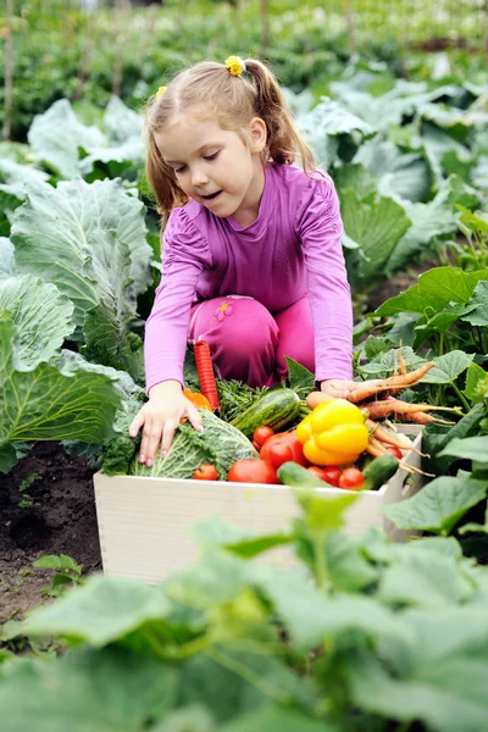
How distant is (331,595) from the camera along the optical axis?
163 cm

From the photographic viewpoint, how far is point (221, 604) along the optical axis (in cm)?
141

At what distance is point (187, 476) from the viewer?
278 cm

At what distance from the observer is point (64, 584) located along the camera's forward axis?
2715mm

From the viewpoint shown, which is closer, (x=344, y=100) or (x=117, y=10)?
(x=344, y=100)

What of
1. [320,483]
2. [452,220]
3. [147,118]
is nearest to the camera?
[320,483]

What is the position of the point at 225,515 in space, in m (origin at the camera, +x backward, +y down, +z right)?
(-2.59, 0.45, -0.06)

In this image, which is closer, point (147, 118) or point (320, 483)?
point (320, 483)

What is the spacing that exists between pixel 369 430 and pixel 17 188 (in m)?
2.46

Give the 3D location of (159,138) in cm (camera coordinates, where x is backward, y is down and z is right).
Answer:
(-301, -79, -29)

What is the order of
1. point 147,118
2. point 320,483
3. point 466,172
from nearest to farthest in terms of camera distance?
1. point 320,483
2. point 147,118
3. point 466,172

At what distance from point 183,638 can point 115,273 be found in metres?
2.21

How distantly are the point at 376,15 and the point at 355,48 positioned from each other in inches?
245

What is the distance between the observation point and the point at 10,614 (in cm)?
256

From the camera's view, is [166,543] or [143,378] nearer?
[166,543]

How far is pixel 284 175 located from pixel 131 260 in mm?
762

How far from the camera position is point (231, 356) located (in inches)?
140

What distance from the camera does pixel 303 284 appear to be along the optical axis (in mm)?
3732

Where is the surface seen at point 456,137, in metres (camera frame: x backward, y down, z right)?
(-7.34, -1.94, 1.81)

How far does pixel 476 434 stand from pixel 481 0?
57.0 ft

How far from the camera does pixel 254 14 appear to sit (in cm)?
1930

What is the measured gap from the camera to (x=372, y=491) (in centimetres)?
252

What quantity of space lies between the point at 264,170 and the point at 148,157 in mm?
462
